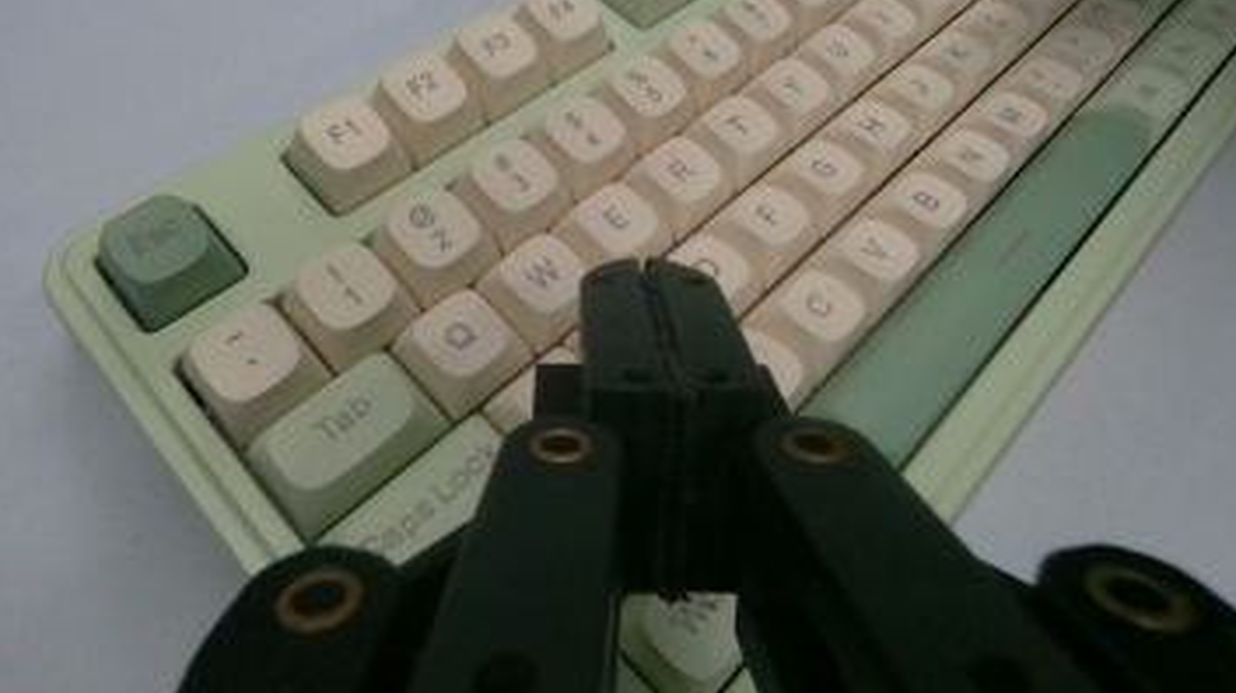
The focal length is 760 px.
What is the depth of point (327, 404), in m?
0.12
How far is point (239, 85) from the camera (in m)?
0.20
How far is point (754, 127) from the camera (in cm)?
15.8
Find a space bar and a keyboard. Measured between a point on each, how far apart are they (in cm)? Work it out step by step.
Space bar: pixel (887, 393), depth ≈ 12.9 cm
Keyboard: pixel (877, 96), depth ≈ 17.0 cm
Offset in the image plane ≈ 6.3 cm
Depth offset = 17.0 − 12.9 = 4.1 cm
Total distance = √(offset in the image plane² + depth offset²) = √(6.3² + 4.1²) = 7.5 cm
